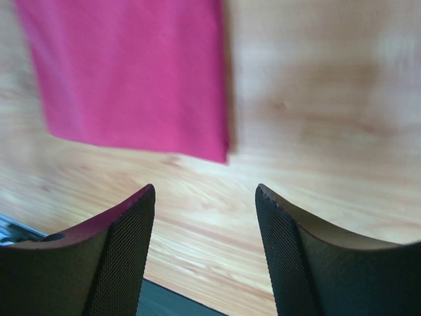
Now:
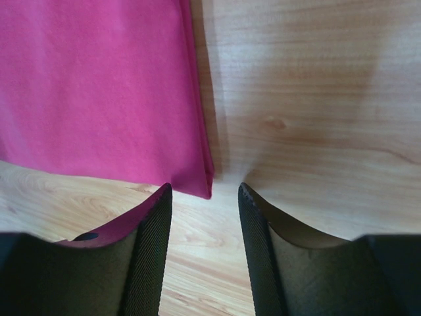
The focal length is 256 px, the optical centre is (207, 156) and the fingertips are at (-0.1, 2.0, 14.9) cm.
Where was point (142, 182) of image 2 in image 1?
[174, 152]
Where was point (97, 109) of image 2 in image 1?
[145, 92]
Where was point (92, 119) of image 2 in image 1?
[140, 100]
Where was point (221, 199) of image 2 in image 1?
[234, 168]
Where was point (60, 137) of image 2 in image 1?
[112, 114]
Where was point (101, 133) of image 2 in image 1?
[146, 111]
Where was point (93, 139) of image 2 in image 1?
[138, 116]
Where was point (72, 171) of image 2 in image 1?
[116, 143]
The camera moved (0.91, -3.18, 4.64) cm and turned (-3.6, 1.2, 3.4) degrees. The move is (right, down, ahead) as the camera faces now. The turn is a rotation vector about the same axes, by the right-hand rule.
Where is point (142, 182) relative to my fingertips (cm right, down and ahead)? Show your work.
In image 1: (174, 152)
Lens distortion: small
Without the rotation = (174, 152) rotated by (3.6, -1.2, -3.4) degrees = (168, 138)
Shift in y = 138 - 182 = -44 px
Pixels from centre = 138 - 156 = -18 px
Depth = (focal length · move down - pixels from centre · move ahead) / shift = (256 · (-3.18) - (-18) · 4.64) / (-44) = (-814.08 - (-83.52)) / (-44) = -730.56 / (-44) = 16.6 cm
Right of the camera = (x - centre x) · depth / focal length = (142 - 207) · 16.6 / 256 = -4.2 cm
Down from the camera = (y - centre y) · depth / focal length = (182 - 156) · 16.6 / 256 = 1.7 cm
From the fingertips = (right, down, depth) - fingertips = (-4.2, 1.7, 16.6) - (-0.1, 2.0, 14.9) = (-4.1, -0.3, 1.7) cm
Between the fingers? maybe
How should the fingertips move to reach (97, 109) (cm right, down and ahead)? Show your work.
In image 1: (145, 92)
Lens distortion: small
Without the rotation = (145, 92) rotated by (3.6, -1.2, -3.4) degrees = (134, 78)
Shift in x = 134 - 97 = 37 px
Pixels from centre = 134 - 207 = -73 px
Depth = (focal length · move right - pixels from centre · move ahead) / shift = (256 · 0.91 - (-73) · 4.64) / 37 = (232.96 - (-338.72)) / 37 = 571.68 / 37 = 15.5 cm
Right of the camera = (x - centre x) · depth / focal length = (97 - 207) · 15.5 / 256 = -6.7 cm
Down from the camera = (y - centre y) · depth / focal length = (109 - 156) · 15.5 / 256 = -2.8 cm
From the fingertips = (right, down, depth) - fingertips = (-6.7, -2.8, 15.5) - (-0.1, 2.0, 14.9) = (-6.6, -4.8, 0.6) cm
Between the fingers? no
